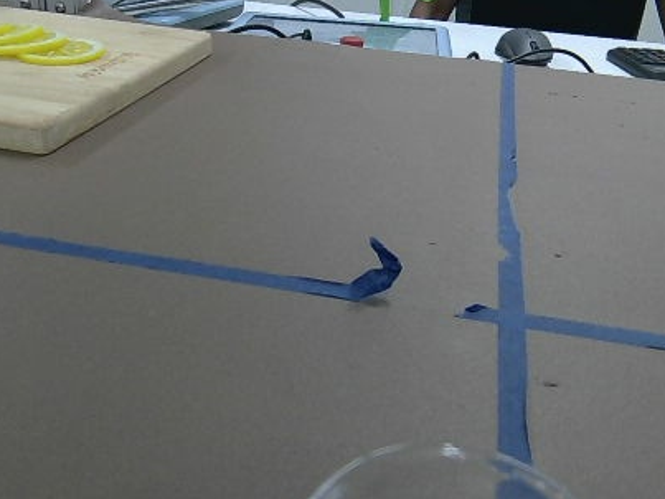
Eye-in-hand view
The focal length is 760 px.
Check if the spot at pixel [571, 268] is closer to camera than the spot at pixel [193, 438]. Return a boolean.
false
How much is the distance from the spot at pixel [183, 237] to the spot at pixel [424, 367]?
12.7cm
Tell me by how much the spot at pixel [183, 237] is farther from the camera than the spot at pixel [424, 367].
7.0cm
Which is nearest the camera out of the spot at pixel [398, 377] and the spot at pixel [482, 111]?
the spot at pixel [398, 377]
